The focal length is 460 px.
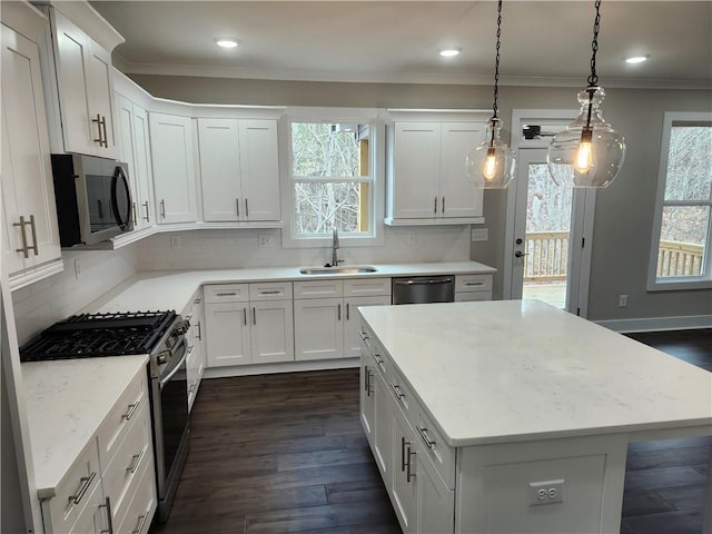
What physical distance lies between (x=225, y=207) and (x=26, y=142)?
232 centimetres

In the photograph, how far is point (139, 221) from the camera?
3.17 meters

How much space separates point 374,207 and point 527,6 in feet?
7.29

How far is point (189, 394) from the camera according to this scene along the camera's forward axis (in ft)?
10.2

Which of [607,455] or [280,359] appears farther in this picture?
[280,359]

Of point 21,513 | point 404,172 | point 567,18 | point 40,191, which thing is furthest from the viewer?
point 404,172

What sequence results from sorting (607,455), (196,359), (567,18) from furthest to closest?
(196,359)
(567,18)
(607,455)

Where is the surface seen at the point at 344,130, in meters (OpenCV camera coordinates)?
(-0.11, -1.33, 4.46)

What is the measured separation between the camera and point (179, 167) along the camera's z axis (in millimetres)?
3787

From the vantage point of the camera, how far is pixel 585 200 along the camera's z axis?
16.0 ft

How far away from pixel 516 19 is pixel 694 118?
3328 millimetres

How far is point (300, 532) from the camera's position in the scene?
2.20 metres

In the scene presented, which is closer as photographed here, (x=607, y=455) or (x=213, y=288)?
(x=607, y=455)

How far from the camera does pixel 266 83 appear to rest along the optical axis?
418 cm

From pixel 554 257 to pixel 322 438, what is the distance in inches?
132

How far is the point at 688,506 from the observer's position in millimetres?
2355

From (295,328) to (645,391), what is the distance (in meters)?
2.82

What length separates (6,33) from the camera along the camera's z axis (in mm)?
1593

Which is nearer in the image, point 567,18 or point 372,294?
point 567,18

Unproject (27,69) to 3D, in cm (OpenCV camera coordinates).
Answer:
(-125, -75, 174)

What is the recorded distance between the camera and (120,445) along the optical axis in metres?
1.74

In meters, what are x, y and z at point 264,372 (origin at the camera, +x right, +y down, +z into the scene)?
(-0.82, 0.94, 4.07)

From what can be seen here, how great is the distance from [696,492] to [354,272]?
9.69 feet
